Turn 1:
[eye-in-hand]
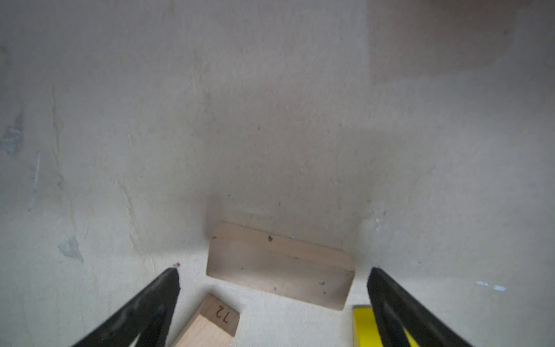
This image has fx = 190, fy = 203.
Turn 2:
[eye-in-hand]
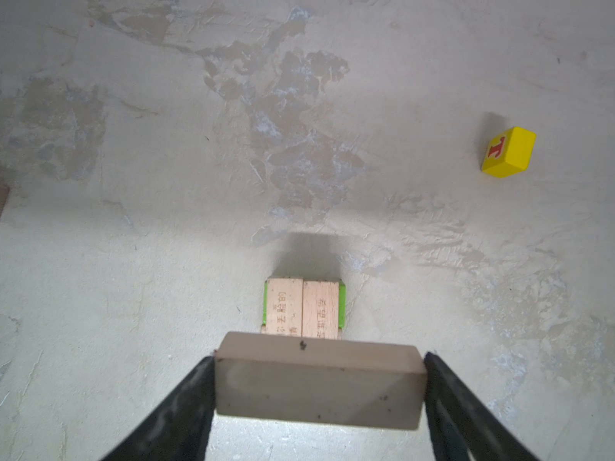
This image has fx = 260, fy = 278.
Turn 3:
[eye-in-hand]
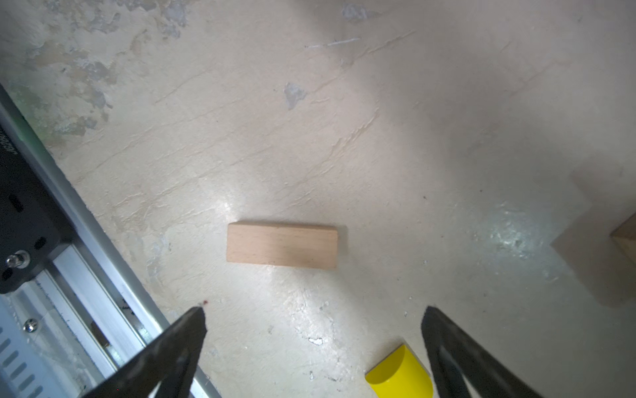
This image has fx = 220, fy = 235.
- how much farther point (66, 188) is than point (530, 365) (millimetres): 24
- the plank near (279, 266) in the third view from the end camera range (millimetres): 101
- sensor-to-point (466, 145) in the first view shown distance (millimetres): 92
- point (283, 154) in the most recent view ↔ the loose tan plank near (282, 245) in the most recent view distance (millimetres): 62
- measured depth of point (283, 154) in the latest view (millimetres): 164
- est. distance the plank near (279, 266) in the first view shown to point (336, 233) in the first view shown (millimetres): 35
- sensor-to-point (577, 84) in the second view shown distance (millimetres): 224
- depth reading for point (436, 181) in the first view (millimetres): 97
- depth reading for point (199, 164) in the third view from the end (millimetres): 107
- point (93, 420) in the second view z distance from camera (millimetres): 222
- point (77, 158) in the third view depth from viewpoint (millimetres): 175
